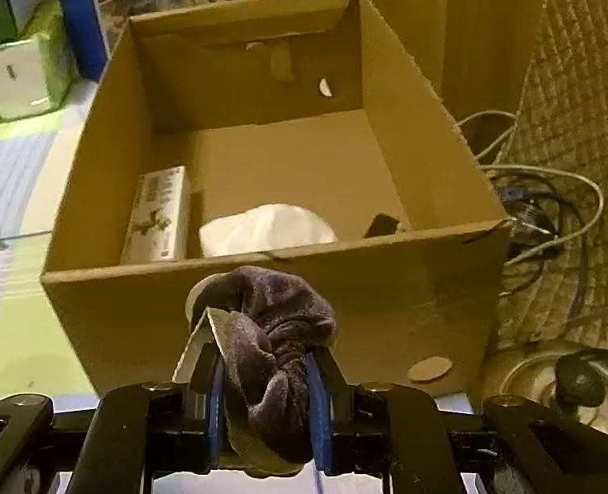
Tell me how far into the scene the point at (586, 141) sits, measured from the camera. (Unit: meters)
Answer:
About 0.778 meters.
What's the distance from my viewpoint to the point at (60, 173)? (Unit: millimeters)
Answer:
546 millimeters, roughly.
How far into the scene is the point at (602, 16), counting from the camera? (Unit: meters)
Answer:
About 0.698 meters.
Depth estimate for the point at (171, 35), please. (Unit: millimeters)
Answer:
Looks like 505 millimeters.
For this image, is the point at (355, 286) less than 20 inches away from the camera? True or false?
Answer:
True
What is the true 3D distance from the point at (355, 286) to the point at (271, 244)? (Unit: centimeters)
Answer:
I get 12.6 centimeters.
